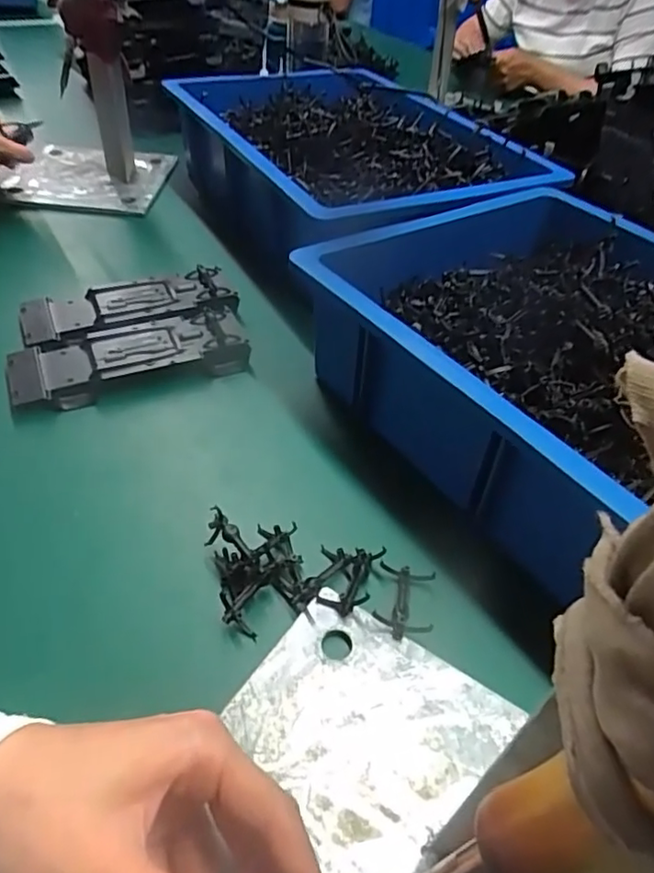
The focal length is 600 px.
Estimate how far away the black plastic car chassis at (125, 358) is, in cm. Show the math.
Opposite edges: (7, 388), (246, 338)
Actual size ≈ 20.9 cm
Size in the image = √((246 − 7)² + (388 − 338)²) = 244 px
Distance from the camera = focal length × actual size / size in the image = 600 × 20.9 / 244 = 51.4 cm
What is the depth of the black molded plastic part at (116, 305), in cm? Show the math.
Opposite edges: (19, 329), (236, 291)
Actual size ≈ 20.6 cm
Size in the image = √((236 − 19)² + (329 − 291)²) = 220 px
Distance from the camera = focal length × actual size / size in the image = 600 × 20.6 / 220 = 56.2 cm
